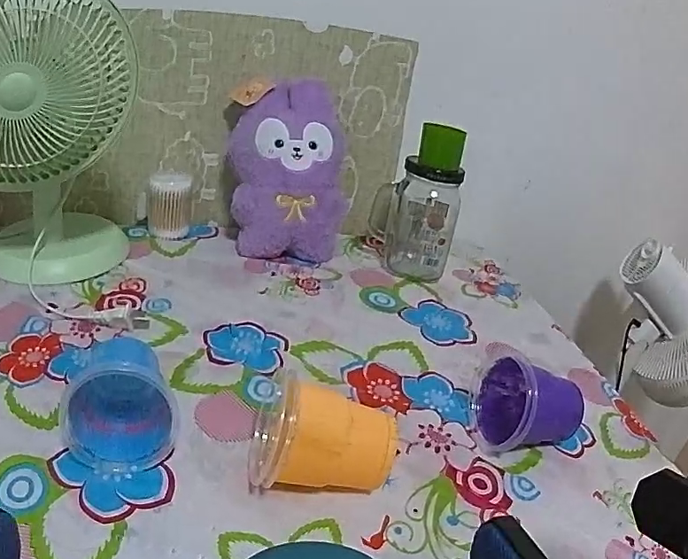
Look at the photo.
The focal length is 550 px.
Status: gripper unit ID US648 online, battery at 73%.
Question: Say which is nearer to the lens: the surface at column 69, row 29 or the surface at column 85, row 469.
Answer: surface at column 85, row 469

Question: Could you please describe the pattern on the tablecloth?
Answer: It has a colorful print of flowers, leaves and circles on a white background.

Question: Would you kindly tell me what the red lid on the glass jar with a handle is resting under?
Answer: The lid is black, not red; a green cup-like object sits on it.

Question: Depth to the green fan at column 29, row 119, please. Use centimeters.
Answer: 40.0

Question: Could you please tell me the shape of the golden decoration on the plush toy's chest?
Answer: A bow.

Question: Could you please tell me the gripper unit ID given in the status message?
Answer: US648.

